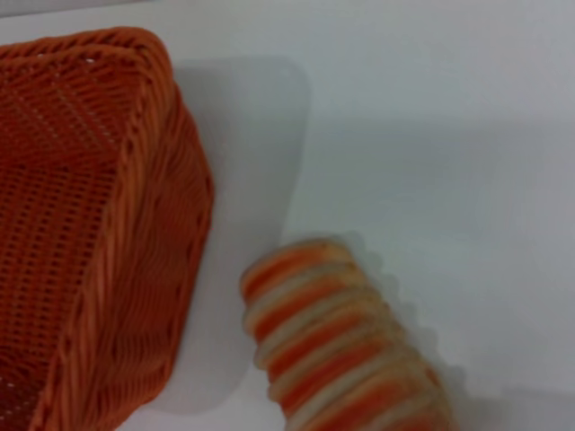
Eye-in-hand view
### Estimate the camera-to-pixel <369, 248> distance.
294 mm

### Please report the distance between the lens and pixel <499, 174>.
278 mm

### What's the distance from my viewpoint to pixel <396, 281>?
284 mm

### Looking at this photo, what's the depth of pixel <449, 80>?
302 mm

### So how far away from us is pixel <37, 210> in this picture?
367 mm

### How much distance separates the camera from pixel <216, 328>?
319 mm

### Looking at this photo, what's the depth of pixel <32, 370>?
336 mm

